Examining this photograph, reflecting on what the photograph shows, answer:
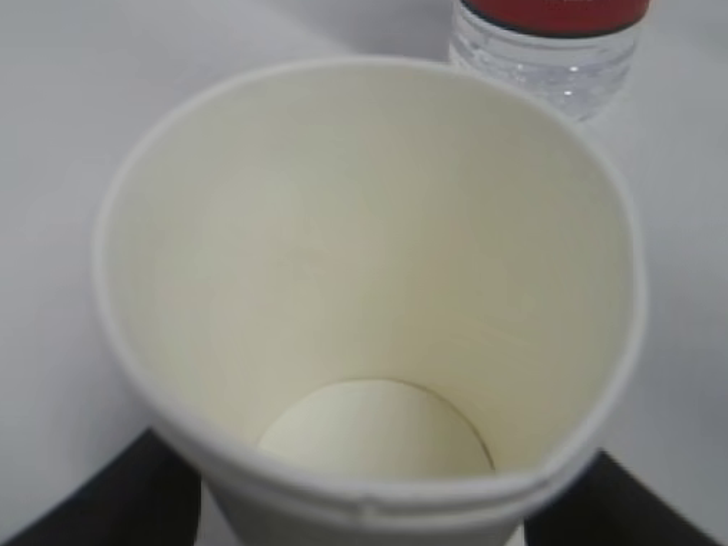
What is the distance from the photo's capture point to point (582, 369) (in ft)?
0.346

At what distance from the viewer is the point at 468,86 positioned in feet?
0.357

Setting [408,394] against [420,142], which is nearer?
[420,142]

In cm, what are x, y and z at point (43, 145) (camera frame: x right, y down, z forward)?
(-10.5, -4.2, 23.1)

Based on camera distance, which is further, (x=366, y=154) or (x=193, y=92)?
(x=193, y=92)

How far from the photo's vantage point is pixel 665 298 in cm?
18.7

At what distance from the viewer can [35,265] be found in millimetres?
195

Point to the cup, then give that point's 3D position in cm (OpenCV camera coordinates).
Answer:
(372,270), at (0.2, 0.0, 13.9)

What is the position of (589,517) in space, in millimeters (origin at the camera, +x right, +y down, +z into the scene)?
(29, 32, 94)

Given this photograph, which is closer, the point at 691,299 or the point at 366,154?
the point at 366,154

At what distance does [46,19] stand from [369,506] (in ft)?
0.930

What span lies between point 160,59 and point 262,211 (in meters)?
0.174

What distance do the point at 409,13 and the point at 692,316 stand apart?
0.569 ft

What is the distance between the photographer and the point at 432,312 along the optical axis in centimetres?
14.4

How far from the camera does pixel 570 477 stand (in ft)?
0.328

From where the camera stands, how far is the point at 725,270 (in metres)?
0.193

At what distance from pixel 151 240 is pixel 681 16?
26.7 cm

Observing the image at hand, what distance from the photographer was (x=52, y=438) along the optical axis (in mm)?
159
